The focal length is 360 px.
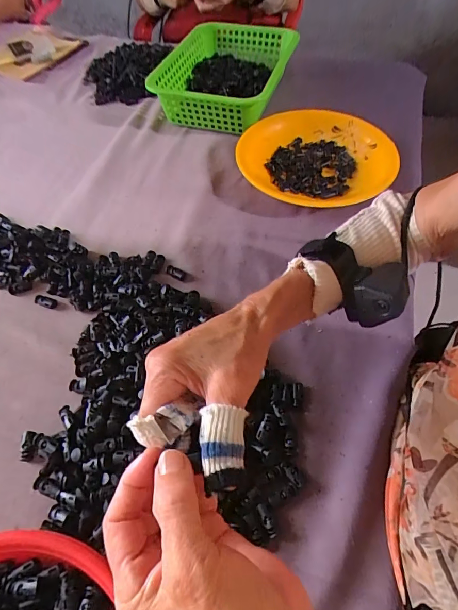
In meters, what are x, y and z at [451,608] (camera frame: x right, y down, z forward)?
(0.161, 0.220, 0.257)

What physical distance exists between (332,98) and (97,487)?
1.07 m

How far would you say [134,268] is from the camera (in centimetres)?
47.6

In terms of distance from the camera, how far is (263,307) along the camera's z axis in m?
0.24

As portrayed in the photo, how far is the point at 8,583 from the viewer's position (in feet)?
0.94

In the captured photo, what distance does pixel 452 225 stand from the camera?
0.28 metres

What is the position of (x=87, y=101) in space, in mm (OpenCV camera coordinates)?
(-291, -420, 731)

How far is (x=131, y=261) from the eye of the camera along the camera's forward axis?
486 millimetres

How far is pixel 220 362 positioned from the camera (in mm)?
212

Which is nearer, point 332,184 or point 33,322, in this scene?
point 33,322

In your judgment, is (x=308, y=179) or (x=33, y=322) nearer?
(x=33, y=322)

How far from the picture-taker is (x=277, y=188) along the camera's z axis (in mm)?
554

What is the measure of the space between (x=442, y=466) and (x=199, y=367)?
21.1 centimetres

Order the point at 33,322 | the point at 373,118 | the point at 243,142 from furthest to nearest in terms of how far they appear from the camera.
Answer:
the point at 373,118
the point at 243,142
the point at 33,322

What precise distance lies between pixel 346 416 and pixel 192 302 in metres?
0.21

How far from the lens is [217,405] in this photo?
19.9cm

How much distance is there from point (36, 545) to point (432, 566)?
310 mm

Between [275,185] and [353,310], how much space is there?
1.137 feet

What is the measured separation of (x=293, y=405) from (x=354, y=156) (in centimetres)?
45.4

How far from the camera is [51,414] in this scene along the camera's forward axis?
14.64 inches

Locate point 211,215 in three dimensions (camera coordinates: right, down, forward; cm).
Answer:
(-2.6, -13.6, 53.9)

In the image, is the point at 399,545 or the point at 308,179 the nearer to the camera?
the point at 399,545

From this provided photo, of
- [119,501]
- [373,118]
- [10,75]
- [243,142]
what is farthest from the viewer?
[373,118]
